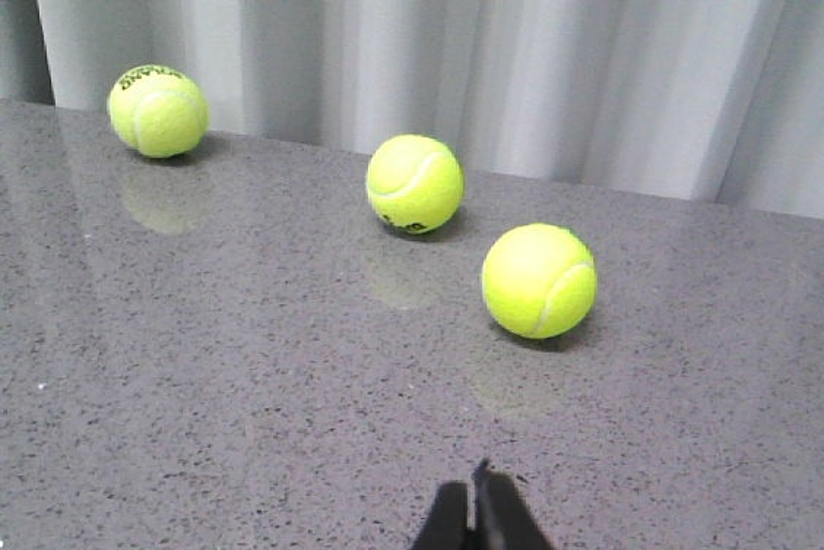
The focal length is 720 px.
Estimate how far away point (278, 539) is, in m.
0.29
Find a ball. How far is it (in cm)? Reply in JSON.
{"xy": [157, 108], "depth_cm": 51.5}
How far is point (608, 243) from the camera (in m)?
0.55
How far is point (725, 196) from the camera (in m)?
0.67
